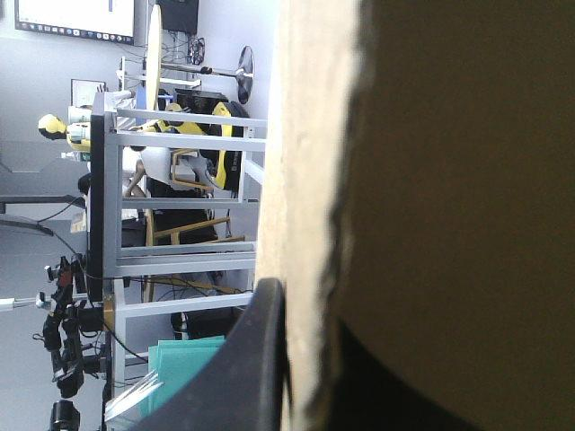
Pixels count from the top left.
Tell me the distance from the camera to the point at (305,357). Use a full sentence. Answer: In camera coordinates, the point at (305,357) has a depth of 0.3 feet.
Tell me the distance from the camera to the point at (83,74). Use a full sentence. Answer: In camera coordinates, the point at (83,74) has a depth of 15.3 feet.
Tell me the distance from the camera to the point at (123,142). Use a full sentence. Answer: In camera coordinates, the point at (123,142) has a depth of 5.3 feet.
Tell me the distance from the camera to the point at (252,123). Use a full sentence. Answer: In camera coordinates, the point at (252,123) has a depth of 8.2 feet.
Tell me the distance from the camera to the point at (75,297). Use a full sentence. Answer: In camera coordinates, the point at (75,297) has a depth of 6.2 feet.
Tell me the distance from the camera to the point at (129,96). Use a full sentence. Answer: In camera coordinates, the point at (129,96) has a depth of 13.4 feet.
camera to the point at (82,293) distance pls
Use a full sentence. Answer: In this image, the depth of the point at (82,293) is roughly 6.1 feet.
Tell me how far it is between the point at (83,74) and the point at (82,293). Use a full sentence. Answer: The distance of the point at (83,74) from the point at (82,293) is about 11.5 feet.
